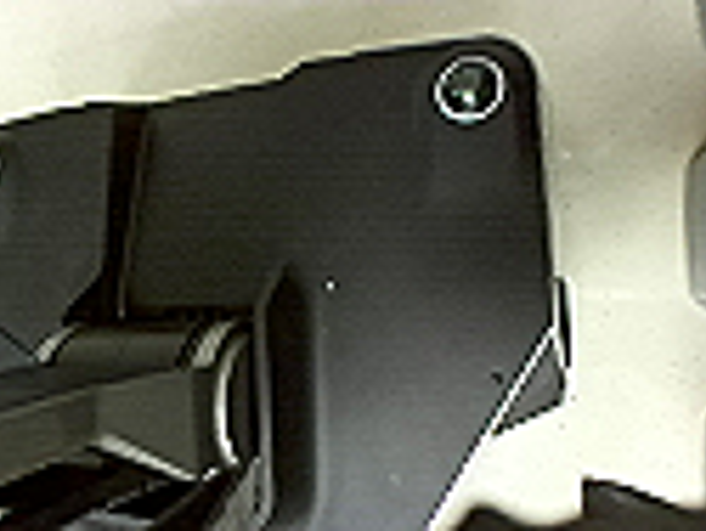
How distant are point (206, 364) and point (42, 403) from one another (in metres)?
0.120

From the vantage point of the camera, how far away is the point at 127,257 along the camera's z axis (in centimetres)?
53.1

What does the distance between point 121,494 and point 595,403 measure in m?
0.547

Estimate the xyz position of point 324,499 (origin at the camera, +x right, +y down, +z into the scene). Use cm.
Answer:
(-2.3, 18.9, 41.1)

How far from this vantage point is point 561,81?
2.172 feet

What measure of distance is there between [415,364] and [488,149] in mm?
183

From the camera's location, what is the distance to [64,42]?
87.4 cm

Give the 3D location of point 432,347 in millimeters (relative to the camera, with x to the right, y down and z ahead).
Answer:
(63, 66, 411)

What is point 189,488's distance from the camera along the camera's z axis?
364 millimetres

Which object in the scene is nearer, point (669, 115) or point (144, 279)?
point (144, 279)

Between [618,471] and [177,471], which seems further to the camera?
[618,471]

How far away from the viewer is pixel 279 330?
1.419ft

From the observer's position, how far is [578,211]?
65.1 cm

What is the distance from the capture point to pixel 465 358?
40.4 centimetres

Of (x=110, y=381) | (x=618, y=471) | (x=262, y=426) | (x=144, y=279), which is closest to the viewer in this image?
(x=110, y=381)

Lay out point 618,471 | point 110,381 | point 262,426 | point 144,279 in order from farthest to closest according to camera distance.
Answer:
point 618,471
point 144,279
point 262,426
point 110,381

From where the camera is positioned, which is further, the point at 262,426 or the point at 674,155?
the point at 674,155

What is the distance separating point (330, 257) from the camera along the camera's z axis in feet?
1.430

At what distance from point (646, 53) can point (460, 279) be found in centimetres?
44.9

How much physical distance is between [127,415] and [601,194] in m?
0.589

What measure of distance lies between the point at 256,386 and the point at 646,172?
53.7 centimetres

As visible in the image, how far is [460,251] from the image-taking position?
41.6 centimetres

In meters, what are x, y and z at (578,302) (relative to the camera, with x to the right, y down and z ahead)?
(0.281, 0.046, 0.644)
